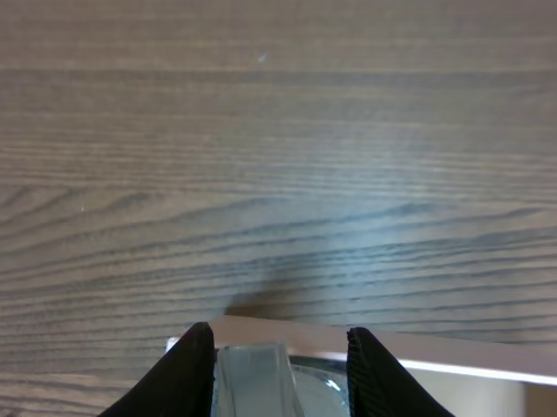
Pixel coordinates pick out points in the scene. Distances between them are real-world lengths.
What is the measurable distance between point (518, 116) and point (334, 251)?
157mm

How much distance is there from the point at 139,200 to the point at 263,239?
8.8cm

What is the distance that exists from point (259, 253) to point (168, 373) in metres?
0.176

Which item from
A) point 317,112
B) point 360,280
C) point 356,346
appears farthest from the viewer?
point 317,112

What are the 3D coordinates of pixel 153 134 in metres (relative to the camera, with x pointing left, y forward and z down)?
(0.087, 0.264, -0.051)

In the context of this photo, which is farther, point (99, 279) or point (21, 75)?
point (21, 75)

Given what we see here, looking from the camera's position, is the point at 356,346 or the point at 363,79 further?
the point at 363,79

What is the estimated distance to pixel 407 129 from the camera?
0.254 m

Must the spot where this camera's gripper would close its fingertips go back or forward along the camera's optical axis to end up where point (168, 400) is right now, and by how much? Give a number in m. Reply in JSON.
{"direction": "back", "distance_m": 0.034}

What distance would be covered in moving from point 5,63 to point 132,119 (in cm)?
11.1

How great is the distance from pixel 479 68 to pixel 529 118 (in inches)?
1.90

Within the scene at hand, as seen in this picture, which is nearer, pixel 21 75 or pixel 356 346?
pixel 356 346

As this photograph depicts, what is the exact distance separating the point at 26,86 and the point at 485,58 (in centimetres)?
33.1

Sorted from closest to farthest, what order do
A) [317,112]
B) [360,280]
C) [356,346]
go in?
[356,346], [360,280], [317,112]

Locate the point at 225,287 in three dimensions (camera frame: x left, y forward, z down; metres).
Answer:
(0.034, 0.241, 0.051)

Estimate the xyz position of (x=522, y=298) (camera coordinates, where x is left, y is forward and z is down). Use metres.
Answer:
(-0.152, 0.228, 0.056)

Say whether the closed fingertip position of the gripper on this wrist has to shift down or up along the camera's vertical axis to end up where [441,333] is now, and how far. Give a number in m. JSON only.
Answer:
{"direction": "down", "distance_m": 0.042}

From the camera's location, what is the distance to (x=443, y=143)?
251 millimetres

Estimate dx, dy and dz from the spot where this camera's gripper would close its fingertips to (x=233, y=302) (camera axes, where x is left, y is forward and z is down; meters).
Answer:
(0.029, 0.143, 0.026)

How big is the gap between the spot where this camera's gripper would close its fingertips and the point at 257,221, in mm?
156

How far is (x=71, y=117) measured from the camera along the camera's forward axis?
0.887 ft

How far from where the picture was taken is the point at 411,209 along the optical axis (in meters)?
0.244

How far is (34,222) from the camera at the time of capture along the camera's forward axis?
256 mm

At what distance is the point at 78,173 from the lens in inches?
10.30

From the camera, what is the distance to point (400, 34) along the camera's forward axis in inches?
10.57

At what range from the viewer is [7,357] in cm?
24.0

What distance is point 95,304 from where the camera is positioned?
0.798 feet
